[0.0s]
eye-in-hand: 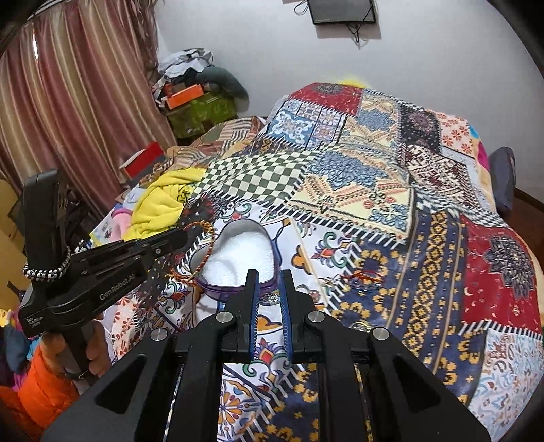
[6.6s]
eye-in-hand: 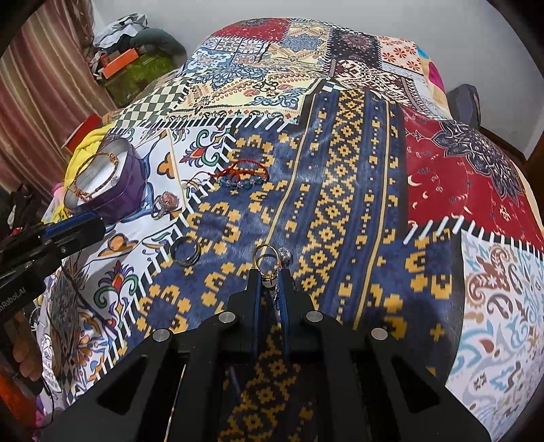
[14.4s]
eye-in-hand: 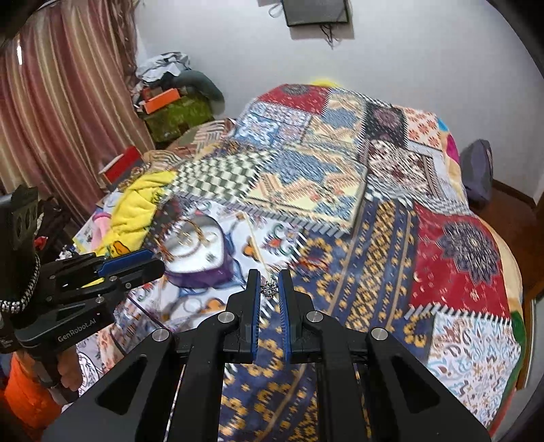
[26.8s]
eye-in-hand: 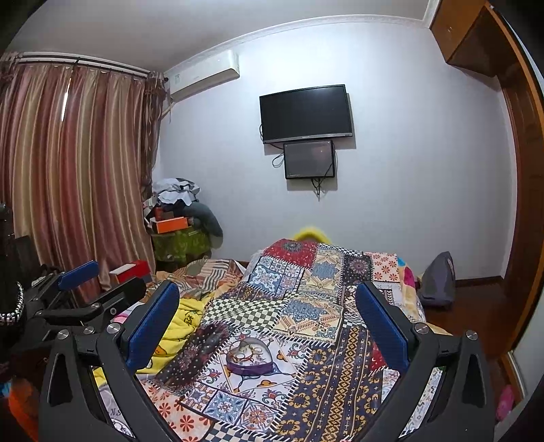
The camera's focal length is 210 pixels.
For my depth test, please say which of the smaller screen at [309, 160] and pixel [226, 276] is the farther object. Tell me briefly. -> The smaller screen at [309, 160], by depth.
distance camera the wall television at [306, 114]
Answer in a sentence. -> The camera is 143.4 centimetres from the wall television at [306, 114].
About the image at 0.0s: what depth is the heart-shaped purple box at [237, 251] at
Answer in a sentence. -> It's roughly 23.9 centimetres from the lens.
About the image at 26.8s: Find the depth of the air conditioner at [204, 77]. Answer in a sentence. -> It's about 162.2 centimetres away.
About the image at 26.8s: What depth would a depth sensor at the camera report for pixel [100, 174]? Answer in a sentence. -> I'd estimate 144.3 centimetres.
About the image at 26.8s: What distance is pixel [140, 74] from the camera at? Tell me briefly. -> Somewhere near 166.4 centimetres.
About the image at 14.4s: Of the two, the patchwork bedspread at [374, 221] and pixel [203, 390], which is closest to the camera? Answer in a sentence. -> Pixel [203, 390] is closest.
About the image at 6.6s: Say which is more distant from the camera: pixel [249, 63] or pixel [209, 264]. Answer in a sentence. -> Pixel [249, 63] is further away.
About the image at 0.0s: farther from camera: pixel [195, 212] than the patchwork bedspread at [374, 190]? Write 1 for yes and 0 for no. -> 1
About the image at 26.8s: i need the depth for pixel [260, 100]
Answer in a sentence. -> That's 153.8 centimetres.
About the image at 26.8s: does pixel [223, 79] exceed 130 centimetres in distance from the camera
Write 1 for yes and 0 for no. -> 1
